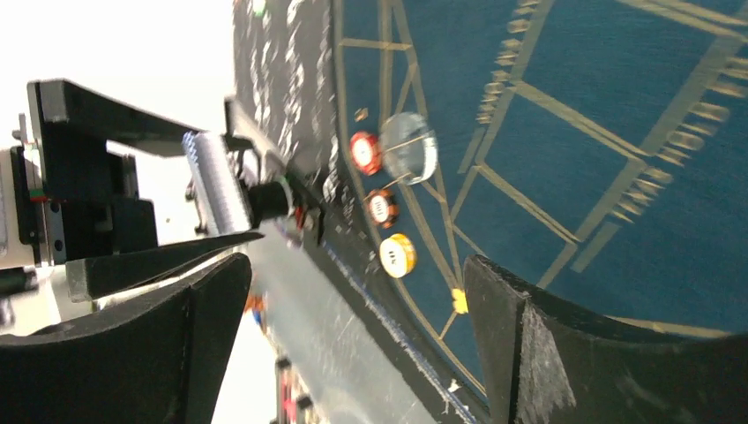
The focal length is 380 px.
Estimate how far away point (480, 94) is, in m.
0.266
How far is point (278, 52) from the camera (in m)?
0.535
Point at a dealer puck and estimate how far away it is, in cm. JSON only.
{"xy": [396, 247], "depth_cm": 37.7}
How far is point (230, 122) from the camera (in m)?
0.822
